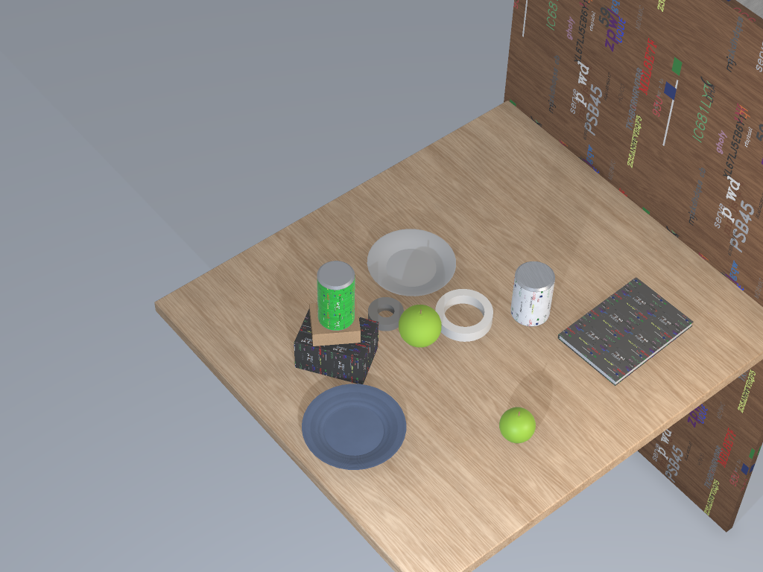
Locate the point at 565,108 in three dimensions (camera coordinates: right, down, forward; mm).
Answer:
(374, -362, 3178)

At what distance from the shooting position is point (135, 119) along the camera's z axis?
4.299m

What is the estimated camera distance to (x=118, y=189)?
4.128m

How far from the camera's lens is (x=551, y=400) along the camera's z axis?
282.8 cm

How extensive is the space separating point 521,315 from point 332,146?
145.2 centimetres

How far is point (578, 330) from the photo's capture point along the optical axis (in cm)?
291.6

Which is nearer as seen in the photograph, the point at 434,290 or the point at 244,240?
the point at 434,290

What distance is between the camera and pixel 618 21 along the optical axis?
9.526ft

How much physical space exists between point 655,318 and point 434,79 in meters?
1.660

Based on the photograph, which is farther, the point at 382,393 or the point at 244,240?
the point at 244,240

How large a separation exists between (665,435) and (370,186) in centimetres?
90.6

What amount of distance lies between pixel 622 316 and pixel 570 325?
0.103m

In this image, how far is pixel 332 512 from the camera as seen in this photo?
349.9 cm

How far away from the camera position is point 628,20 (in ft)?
9.445

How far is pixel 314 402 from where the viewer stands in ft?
9.165

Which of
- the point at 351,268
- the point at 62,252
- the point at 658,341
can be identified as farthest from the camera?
the point at 62,252

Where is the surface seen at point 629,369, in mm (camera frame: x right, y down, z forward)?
(453, 152, 2860)
